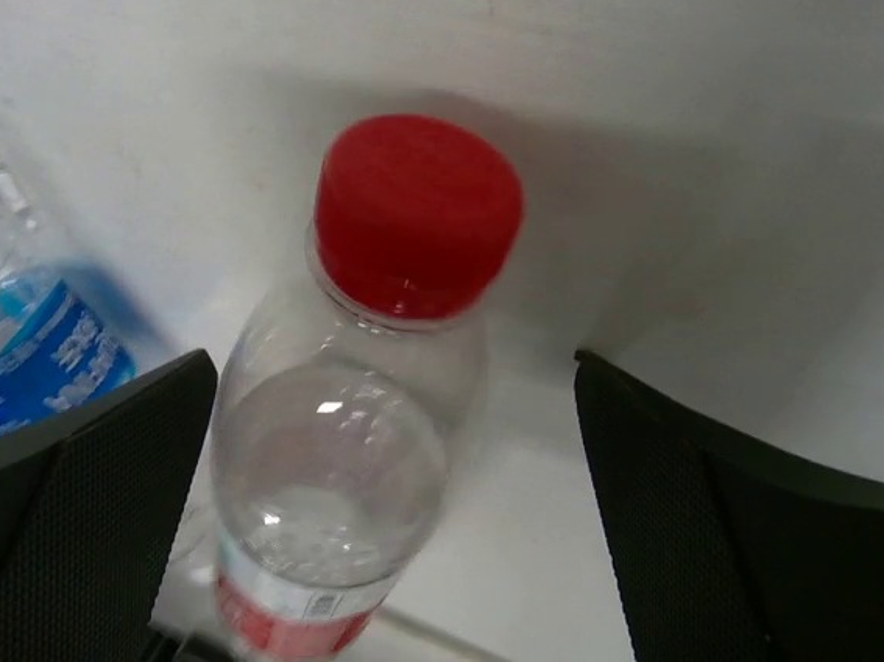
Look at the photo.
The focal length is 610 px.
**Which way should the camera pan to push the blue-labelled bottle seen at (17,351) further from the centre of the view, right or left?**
right

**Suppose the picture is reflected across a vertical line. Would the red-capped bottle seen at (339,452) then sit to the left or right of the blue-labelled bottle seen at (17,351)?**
left

